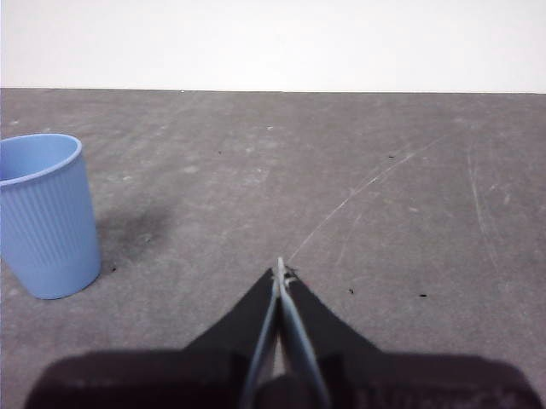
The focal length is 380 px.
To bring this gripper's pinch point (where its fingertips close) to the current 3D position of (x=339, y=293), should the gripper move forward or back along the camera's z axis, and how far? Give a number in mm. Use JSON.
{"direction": "forward", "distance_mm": 157}

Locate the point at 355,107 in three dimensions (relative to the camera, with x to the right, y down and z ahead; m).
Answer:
(0.126, -0.160, 0.645)

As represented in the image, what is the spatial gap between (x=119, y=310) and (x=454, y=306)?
242mm

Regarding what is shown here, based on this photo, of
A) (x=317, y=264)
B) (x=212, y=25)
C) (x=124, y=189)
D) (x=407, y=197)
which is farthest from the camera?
(x=212, y=25)

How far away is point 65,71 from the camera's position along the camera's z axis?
29.85 inches

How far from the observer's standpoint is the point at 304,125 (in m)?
0.582

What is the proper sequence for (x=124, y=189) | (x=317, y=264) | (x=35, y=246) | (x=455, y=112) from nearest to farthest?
(x=35, y=246) → (x=317, y=264) → (x=124, y=189) → (x=455, y=112)

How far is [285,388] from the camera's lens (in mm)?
109

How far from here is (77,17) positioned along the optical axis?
2.293 feet

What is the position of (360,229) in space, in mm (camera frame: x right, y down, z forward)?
(75, 25, 356)

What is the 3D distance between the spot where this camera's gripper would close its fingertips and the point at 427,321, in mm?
176

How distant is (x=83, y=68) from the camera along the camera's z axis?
2.467 feet

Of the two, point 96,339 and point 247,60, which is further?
point 247,60

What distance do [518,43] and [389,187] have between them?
1.407ft

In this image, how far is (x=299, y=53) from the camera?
2.259ft

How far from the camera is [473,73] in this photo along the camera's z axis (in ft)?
2.206

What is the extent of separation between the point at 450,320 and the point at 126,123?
53.6 cm

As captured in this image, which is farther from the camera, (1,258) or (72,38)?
(72,38)

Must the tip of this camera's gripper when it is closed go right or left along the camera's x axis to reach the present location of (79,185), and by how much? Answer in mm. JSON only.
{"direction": "left", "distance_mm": 140}

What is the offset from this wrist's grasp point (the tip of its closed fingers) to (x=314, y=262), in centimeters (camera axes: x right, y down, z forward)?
(2.9, 2.3, 18.7)

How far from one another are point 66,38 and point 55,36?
0.024 m

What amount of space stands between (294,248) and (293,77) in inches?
18.34

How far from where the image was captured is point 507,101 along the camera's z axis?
2.117ft

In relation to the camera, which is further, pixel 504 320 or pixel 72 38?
pixel 72 38

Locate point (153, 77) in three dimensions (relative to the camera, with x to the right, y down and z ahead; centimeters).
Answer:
(-24.4, -24.3, 74.6)

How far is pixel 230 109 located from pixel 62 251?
431 millimetres

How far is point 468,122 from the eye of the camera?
0.573 m
